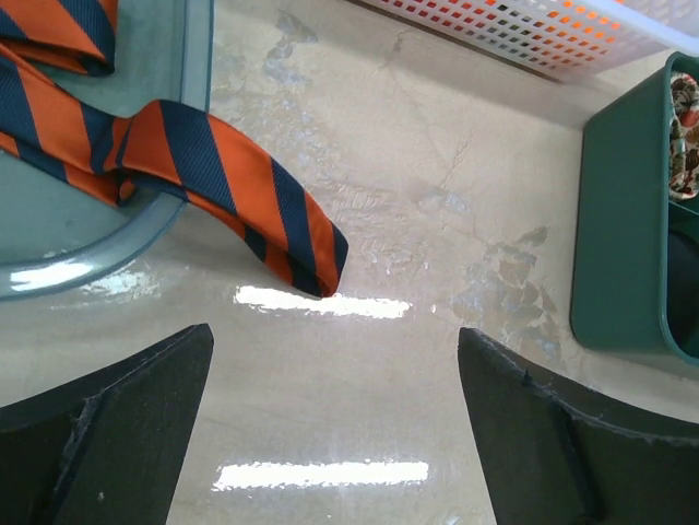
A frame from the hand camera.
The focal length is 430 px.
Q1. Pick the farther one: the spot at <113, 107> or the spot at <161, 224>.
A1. spot at <113, 107>

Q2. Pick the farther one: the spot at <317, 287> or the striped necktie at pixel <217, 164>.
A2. spot at <317, 287>

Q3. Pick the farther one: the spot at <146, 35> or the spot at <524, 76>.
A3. spot at <524, 76>

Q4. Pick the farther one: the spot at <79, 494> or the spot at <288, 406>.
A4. spot at <288, 406>

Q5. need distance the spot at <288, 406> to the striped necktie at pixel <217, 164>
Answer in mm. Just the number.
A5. 151

